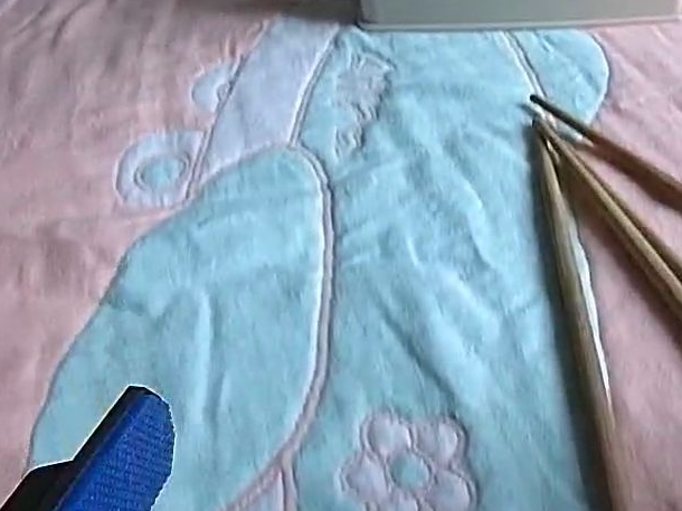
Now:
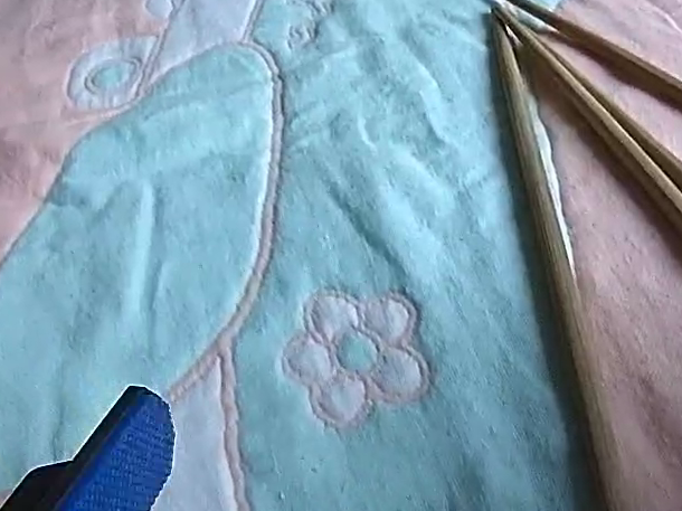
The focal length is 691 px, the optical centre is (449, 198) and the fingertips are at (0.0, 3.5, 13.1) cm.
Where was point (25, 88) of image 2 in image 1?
[74, 179]
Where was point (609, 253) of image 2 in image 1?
[643, 380]
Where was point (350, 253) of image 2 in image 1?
[402, 376]
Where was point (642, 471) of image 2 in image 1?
out of view
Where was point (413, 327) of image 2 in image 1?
[462, 450]
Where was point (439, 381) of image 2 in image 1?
[486, 501]
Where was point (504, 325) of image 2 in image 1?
[545, 450]
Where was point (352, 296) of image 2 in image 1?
[405, 418]
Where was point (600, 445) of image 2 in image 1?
out of view
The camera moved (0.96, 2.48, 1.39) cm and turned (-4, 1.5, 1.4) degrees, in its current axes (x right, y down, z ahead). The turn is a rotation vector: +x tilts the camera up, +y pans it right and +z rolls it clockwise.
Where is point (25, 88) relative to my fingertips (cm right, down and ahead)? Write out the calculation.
Match in image 1: (74, 179)
Lens distortion: too large to triangulate
Estimated depth ≈ 26.5 cm
Right of the camera ≈ -19.0 cm
Down from the camera ≈ -4.9 cm
Offset = (right, down, depth) − fingertips = (-19.0, -4.9, 26.5) − (0.0, 3.5, 13.1) = (-19.0, -8.4, 13.4) cm
Would the fingertips close on that exact spot? no
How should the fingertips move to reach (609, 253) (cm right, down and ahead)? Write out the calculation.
Match in image 1: (643, 380)
Lens distortion: too large to triangulate
Estimated depth ≈ 19.3 cm
Right of the camera = (x − centre x) × depth / focal length = (609 − 449) × 19.3 / 691 = 4.5 cm
Down from the camera = (y − centre y) × depth / focal length = (253 − 198) × 19.3 / 691 = 1.5 cm
Offset = (right, down, depth) − fingertips = (4.5, 1.5, 19.3) − (0.0, 3.5, 13.1) = (4.5, -2.0, 6.2) cm
Would the fingertips close on that exact spot? no
